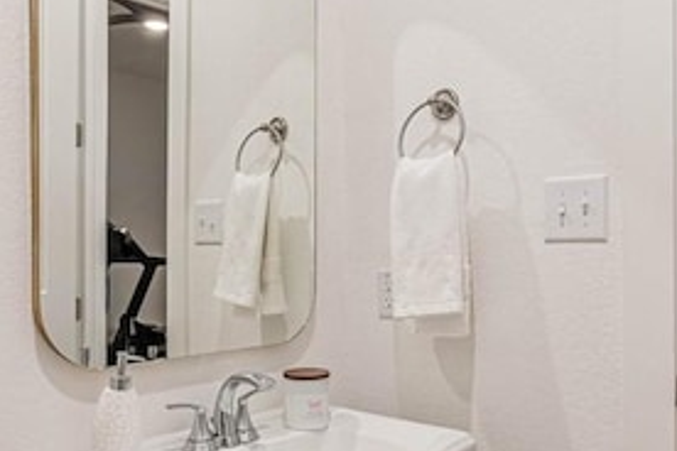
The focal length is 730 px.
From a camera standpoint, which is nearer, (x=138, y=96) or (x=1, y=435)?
(x=1, y=435)

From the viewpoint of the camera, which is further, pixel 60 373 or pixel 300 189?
pixel 300 189

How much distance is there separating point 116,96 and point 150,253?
29 centimetres

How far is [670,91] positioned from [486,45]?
1.27ft

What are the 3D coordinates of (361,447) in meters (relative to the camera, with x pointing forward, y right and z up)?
(1.39, 0.05, -0.43)

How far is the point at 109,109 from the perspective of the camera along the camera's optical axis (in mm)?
1306

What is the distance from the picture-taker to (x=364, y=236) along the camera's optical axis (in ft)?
5.48

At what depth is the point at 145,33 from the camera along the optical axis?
4.48ft

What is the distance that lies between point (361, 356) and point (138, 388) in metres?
0.54

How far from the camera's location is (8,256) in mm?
1160

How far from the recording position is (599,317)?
4.26 feet

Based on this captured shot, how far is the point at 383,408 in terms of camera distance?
1.62m

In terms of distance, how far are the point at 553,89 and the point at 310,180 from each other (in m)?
0.56

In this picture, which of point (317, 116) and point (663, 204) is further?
point (317, 116)

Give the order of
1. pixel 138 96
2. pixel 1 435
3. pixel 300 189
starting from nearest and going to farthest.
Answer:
pixel 1 435, pixel 138 96, pixel 300 189

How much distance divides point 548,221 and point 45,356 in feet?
3.01

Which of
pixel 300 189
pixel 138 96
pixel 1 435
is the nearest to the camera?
pixel 1 435

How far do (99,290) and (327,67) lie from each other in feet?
2.47

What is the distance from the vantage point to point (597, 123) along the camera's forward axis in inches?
51.9

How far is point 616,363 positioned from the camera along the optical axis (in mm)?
1273

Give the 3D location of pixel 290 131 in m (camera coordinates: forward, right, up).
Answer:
(1.60, -0.10, 0.20)

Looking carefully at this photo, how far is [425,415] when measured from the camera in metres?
1.55

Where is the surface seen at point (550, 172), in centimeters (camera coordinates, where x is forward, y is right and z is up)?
(138, 40, 10)
